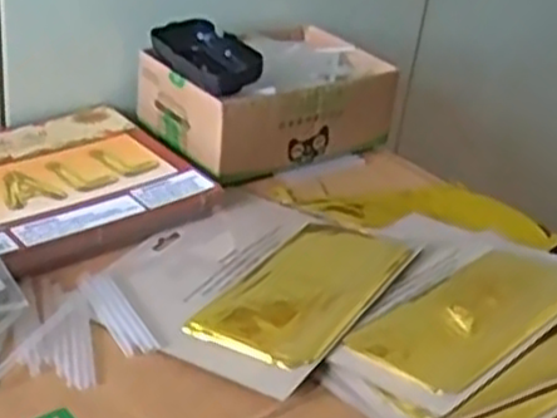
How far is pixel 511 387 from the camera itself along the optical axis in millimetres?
503

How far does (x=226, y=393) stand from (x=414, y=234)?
22.5 centimetres

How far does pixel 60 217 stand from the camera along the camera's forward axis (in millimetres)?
605

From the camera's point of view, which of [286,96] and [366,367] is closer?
[366,367]

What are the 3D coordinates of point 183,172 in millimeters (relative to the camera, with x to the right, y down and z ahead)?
(-72, -27, 675)

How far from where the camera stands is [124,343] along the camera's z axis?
1.699 feet

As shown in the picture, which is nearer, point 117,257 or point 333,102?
point 117,257

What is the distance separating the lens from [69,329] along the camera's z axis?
525mm

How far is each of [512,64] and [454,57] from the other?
0.096 m

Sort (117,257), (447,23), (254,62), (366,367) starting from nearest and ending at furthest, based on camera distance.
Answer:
1. (366,367)
2. (117,257)
3. (254,62)
4. (447,23)

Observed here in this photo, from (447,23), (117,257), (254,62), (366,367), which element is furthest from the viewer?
(447,23)

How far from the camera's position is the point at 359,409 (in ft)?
1.605

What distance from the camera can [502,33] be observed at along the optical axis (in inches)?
56.76

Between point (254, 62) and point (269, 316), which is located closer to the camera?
point (269, 316)

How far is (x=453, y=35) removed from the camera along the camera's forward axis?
4.878 feet

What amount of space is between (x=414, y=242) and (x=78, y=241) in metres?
0.236

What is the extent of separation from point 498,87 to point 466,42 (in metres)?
0.102

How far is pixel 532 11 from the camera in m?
1.388

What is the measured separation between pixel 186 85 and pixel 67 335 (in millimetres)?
246

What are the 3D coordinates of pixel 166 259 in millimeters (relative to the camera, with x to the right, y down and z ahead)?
(-76, 34, 605)

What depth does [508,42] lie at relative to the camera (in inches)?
57.00

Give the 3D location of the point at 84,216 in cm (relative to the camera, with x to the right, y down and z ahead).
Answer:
(-13.2, 0.5, 60.7)

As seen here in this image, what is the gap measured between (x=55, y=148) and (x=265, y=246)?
0.624ft
